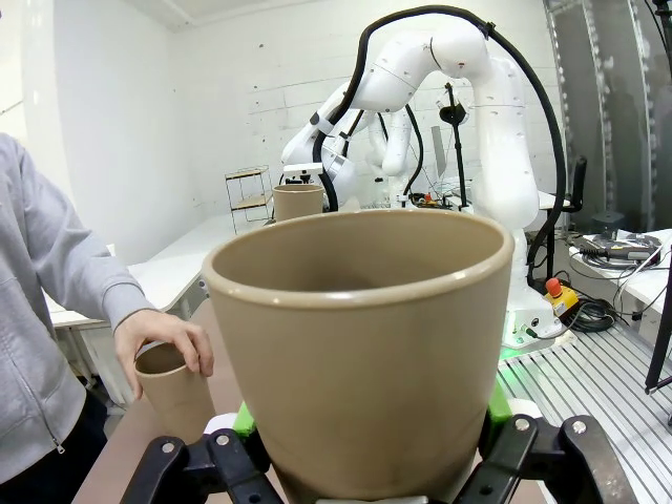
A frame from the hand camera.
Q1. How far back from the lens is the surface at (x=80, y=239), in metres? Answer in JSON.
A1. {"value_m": 0.5}

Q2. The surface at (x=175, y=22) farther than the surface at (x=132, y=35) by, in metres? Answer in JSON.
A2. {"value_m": 0.6}

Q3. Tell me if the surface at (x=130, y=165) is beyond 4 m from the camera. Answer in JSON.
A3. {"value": false}

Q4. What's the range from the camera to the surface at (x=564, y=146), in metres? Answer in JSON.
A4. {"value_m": 3.5}

